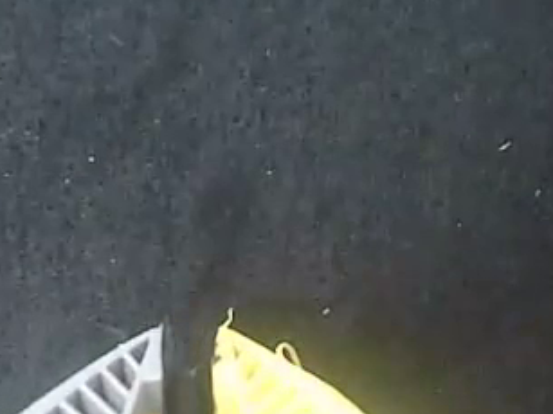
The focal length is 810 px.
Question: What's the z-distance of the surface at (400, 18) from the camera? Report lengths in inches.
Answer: 6.5 inches.

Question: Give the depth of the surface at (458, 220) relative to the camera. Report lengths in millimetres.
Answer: 152 millimetres.

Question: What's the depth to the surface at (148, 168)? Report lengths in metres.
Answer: 0.166 metres.

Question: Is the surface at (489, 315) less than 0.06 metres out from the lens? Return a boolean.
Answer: False

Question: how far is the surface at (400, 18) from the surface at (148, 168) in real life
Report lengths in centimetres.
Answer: 5.9 centimetres.

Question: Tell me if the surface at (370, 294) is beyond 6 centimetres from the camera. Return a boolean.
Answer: True

